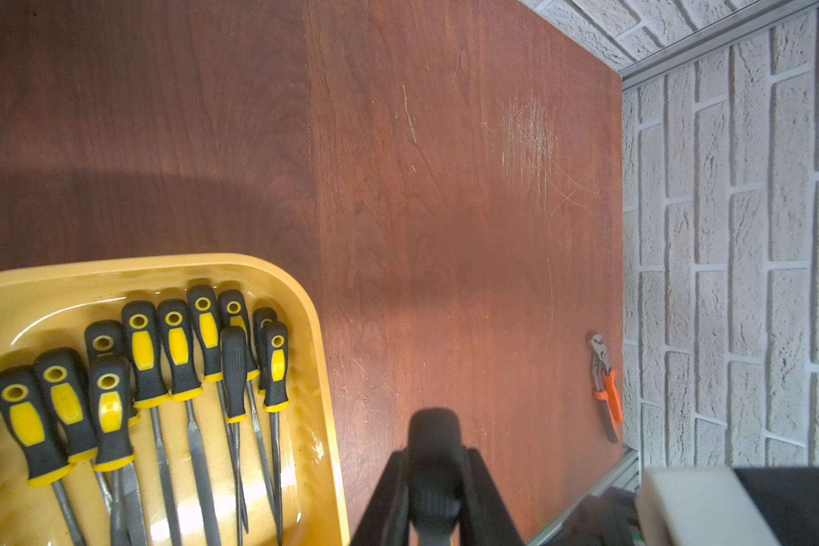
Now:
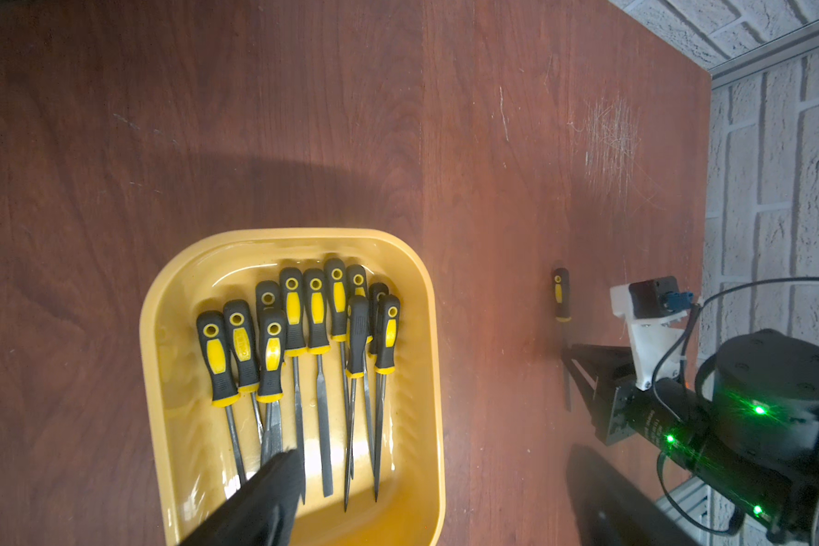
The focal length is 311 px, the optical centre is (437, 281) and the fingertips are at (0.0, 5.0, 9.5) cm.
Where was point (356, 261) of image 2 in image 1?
[233, 285]
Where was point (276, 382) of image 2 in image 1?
[122, 443]
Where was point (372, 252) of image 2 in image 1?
[252, 275]
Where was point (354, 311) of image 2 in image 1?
[225, 346]
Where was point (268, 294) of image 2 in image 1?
[103, 338]
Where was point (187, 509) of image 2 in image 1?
out of view
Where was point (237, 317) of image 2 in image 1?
[56, 371]
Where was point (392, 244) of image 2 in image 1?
[262, 269]
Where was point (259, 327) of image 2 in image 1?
[91, 380]
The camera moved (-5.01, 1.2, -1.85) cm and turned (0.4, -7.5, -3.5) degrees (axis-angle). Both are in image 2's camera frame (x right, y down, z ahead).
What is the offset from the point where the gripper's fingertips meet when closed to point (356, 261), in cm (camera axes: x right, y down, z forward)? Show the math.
In image 1: (233, 285)
Lens distortion: small
With the camera's turn undone = (233, 285) rotated by (-0.4, 7.5, 3.5) degrees = (287, 276)
Disparity in x = 287 - 356 = -69 px
Pixels from centre = 287 - 437 = -150 px
Depth = (focal length · move right - pixels from centre · move ahead) / disparity = (311 · (-5.01) - (-150) · (-1.85)) / (-69) = (-1558.11 - 277.5) / (-69) = -1835.61 / (-69) = 26.6 cm
Right of the camera = (x - centre x) · depth / focal length = (356 - 437) · 26.6 / 311 = -6.9 cm
Down from the camera = (y - centre y) · depth / focal length = (261 - 281) · 26.6 / 311 = -1.7 cm
From the fingertips = (right, down, depth) - fingertips = (-6.9, -1.7, 26.6) - (0.0, 5.0, 9.5) = (-6.9, -6.7, 17.1) cm
Would closing now pinch that exact spot? no
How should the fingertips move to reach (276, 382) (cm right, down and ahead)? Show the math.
In image 1: (122, 443)
Lens distortion: small
With the camera's turn undone = (122, 443) rotated by (-0.4, 7.5, 3.5) degrees = (186, 411)
Disparity in x = 186 - 276 = -90 px
Pixels from centre = 186 - 437 = -251 px
Depth = (focal length · move right - pixels from centre · move ahead) / disparity = (311 · (-5.01) - (-251) · (-1.85)) / (-90) = (-1558.11 - 464.35) / (-90) = -2022.46 / (-90) = 22.5 cm
Right of the camera ≈ -11.7 cm
Down from the camera ≈ 6.8 cm
From the fingertips = (right, down, depth) - fingertips = (-11.7, 6.8, 22.5) - (0.0, 5.0, 9.5) = (-11.7, 1.8, 13.0) cm
Would closing now pinch that exact spot? no
